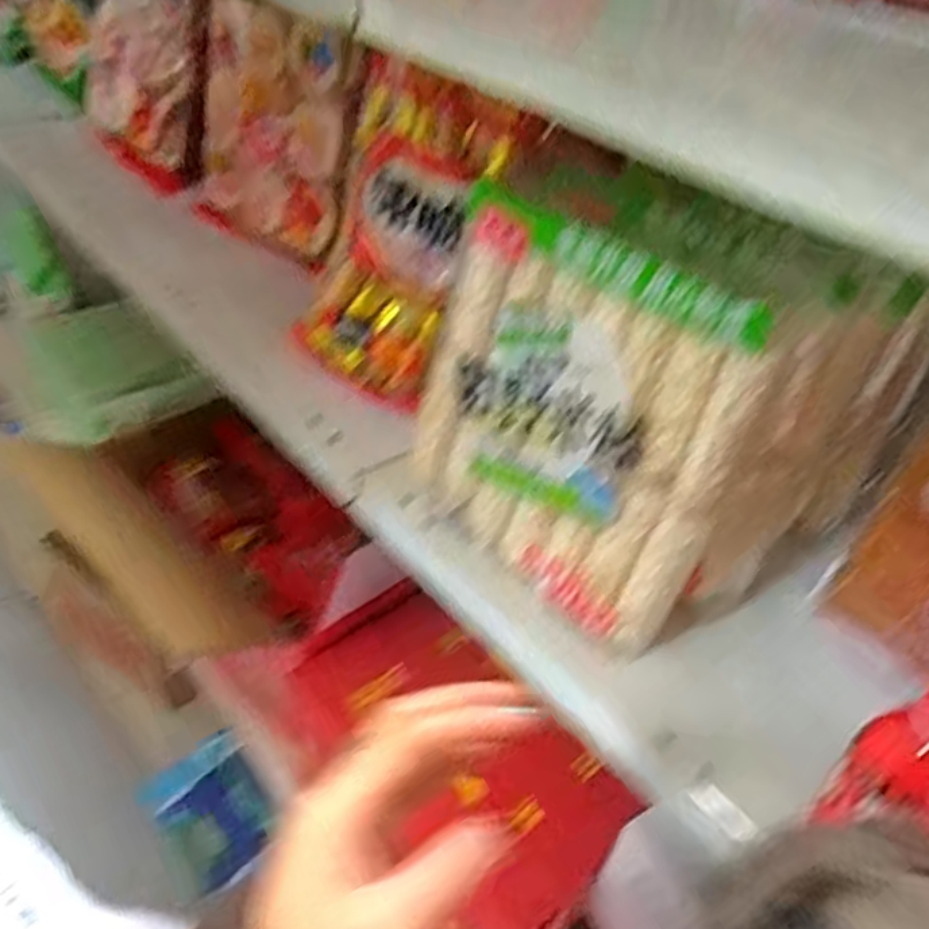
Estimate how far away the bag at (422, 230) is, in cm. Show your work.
Edges: (463, 84), (337, 376)
Real span ≈ 26.5 cm
Span in the image = √((463 - 337)² + (376 - 84)²) = 318 px
Focal length ≈ 840 px
Distance from the camera = focal length × real span / span in the image = 840 × 26.5 / 318 = 70.0 cm
